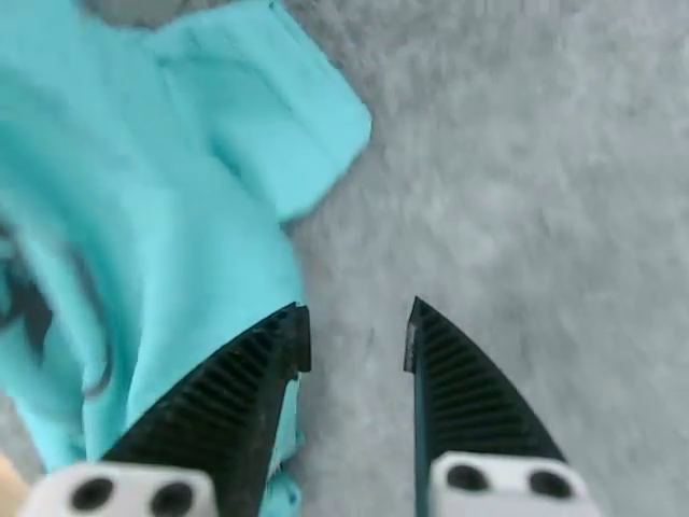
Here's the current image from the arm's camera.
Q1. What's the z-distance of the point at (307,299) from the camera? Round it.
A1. 20 centimeters

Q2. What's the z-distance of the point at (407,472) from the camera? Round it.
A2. 24 centimeters

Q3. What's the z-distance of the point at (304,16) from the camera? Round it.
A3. 16 centimeters

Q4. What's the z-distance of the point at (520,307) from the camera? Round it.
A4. 21 centimeters

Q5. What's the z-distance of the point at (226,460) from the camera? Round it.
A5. 8 centimeters

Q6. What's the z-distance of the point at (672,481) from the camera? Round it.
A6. 26 centimeters

